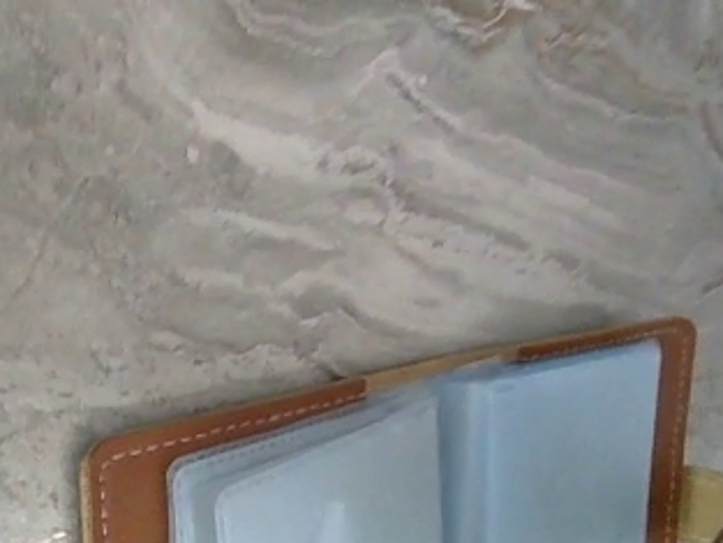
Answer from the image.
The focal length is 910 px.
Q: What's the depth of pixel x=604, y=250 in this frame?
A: 22.6 cm.
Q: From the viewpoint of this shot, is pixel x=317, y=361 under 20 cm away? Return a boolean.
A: True
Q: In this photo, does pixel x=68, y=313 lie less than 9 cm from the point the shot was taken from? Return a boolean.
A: False
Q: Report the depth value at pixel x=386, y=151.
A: 17.4 cm.
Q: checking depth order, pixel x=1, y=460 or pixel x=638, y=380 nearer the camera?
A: Pixel x=1, y=460.
